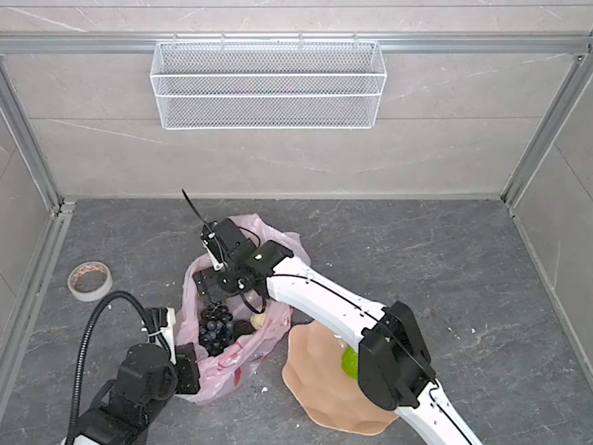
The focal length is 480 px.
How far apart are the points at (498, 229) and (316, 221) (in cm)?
44.3
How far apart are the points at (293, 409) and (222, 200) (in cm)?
56.4
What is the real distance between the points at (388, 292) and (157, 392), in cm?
57.7
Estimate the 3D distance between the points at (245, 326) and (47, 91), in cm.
65.2
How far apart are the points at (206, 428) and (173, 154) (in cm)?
63.6
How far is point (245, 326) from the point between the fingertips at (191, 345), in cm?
13.6
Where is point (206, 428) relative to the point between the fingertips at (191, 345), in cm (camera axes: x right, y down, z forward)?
2.6, 15.3, 0.8
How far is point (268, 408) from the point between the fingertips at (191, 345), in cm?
18.9
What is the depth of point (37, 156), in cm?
113.7
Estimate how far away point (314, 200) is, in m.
1.228
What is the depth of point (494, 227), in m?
1.182
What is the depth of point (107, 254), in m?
1.119
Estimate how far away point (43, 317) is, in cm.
101.6
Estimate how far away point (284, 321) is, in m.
0.889
